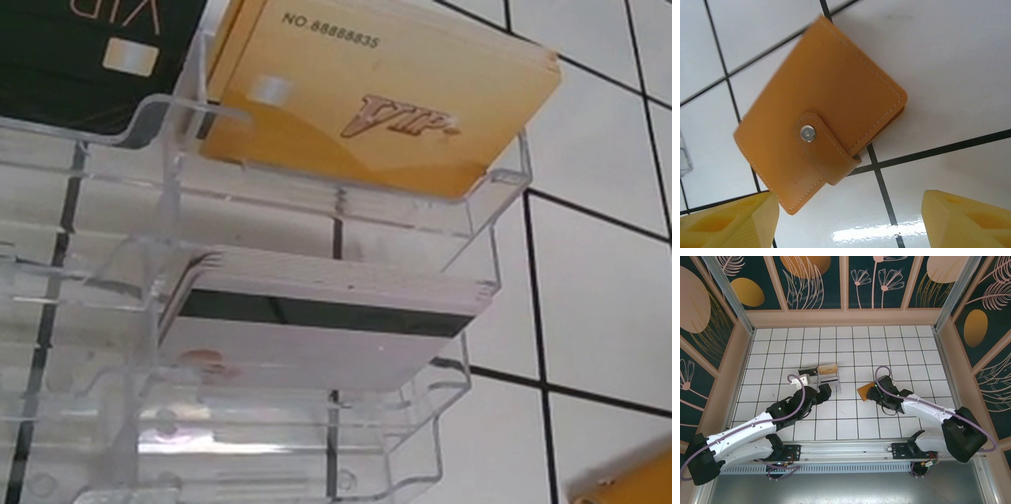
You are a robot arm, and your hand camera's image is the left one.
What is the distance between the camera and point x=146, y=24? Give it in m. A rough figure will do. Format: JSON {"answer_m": 0.18}
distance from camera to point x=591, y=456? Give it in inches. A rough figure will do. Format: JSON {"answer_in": 13}
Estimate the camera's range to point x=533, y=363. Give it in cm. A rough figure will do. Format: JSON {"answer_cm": 33}
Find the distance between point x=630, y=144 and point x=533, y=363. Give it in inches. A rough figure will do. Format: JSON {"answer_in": 7}
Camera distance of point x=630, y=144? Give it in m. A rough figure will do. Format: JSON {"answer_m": 0.44}
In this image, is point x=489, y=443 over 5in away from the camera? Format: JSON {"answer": true}
